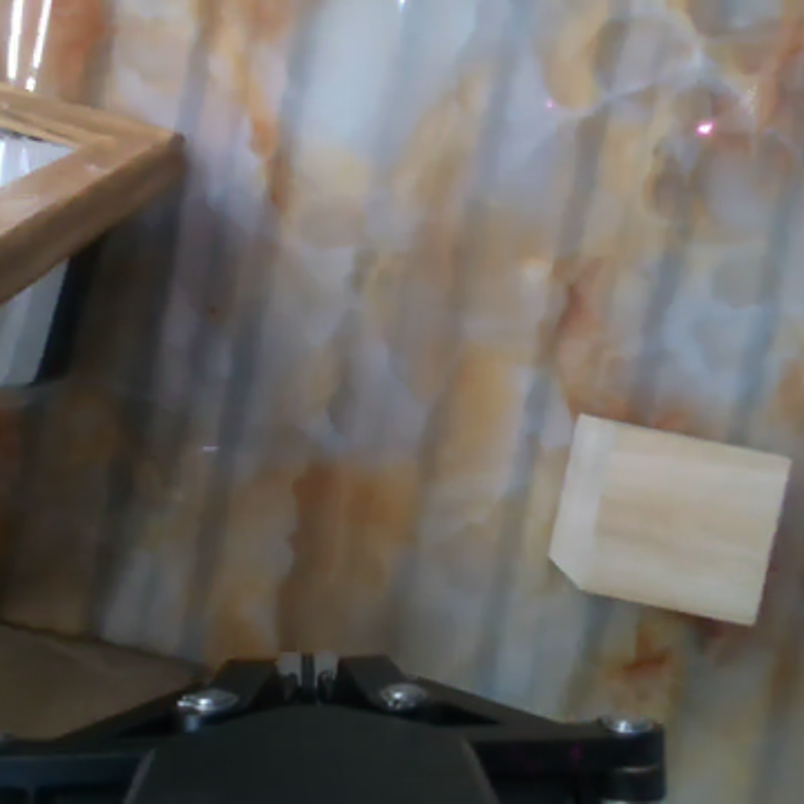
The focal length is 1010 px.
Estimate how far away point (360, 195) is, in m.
0.40
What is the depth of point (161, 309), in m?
0.40
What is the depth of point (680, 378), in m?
0.40
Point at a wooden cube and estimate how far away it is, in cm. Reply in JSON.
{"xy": [668, 510], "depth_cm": 34.4}
